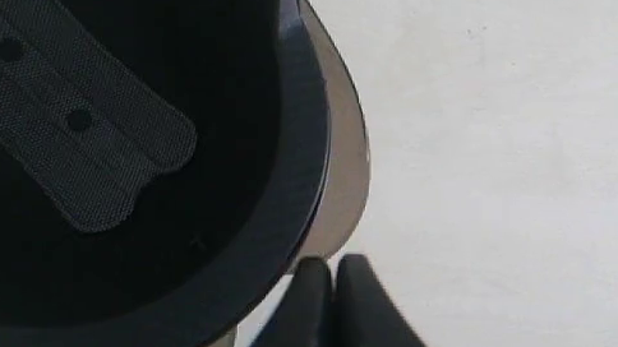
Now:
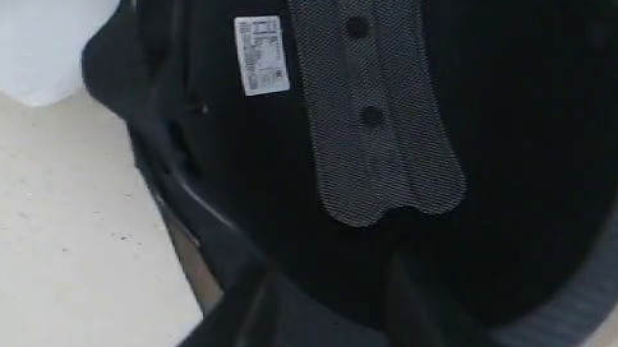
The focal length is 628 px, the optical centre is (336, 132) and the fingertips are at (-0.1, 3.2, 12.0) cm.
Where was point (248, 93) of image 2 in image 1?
out of view
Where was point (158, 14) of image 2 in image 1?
out of view
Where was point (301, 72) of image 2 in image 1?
out of view
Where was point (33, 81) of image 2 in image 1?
out of view
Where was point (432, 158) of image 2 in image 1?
[154, 121]
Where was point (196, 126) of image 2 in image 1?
out of view
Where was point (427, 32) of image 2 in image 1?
[77, 13]
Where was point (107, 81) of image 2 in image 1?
out of view
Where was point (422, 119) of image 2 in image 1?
[124, 91]
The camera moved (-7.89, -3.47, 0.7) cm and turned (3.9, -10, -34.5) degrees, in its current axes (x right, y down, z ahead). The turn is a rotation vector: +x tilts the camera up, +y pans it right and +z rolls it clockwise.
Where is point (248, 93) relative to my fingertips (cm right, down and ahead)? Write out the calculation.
Same point in image 1: out of view, so can't triangulate
Estimated depth: about 33.1 cm
Right of the camera = (x - centre x) * depth / focal length = (248 - 336) * 33.1 / 628 = -4.6 cm
Down from the camera = (y - centre y) * depth / focal length = (93 - 132) * 33.1 / 628 = -2.1 cm
Offset = (right, down, depth) - fingertips = (-4.6, -2.1, 33.1) - (-0.1, 3.2, 12.0) = (-4.5, -5.3, 21.1) cm
Would closing now pinch that exact spot? no
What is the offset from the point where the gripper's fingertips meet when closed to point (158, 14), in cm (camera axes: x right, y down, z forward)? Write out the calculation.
Same point in image 1: out of view, so can't triangulate
Estimated depth: about 23.7 cm
Right of the camera = (x - centre x) * depth / focal length = (158 - 336) * 23.7 / 628 = -6.7 cm
Down from the camera = (y - centre y) * depth / focal length = (14 - 132) * 23.7 / 628 = -4.5 cm
Offset = (right, down, depth) - fingertips = (-6.7, -4.5, 23.7) - (-0.1, 3.2, 12.0) = (-6.6, -7.7, 11.7) cm
Would closing now pinch that exact spot? no
